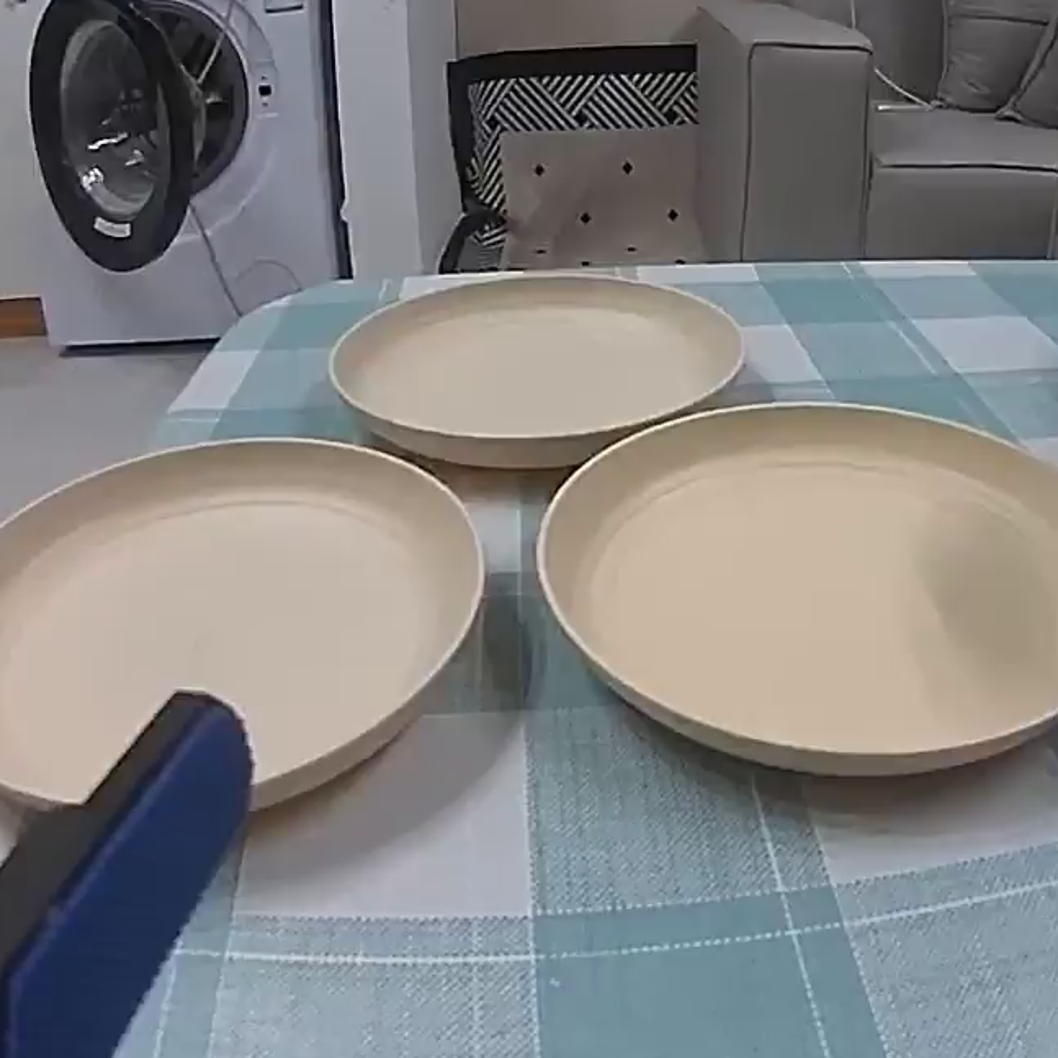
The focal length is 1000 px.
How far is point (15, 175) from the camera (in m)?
1.588
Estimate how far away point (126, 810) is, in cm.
7.9
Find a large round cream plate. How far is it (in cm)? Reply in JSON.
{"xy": [520, 372], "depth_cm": 49.7}
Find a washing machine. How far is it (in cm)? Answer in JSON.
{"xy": [221, 143], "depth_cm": 153.3}
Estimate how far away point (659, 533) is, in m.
0.359
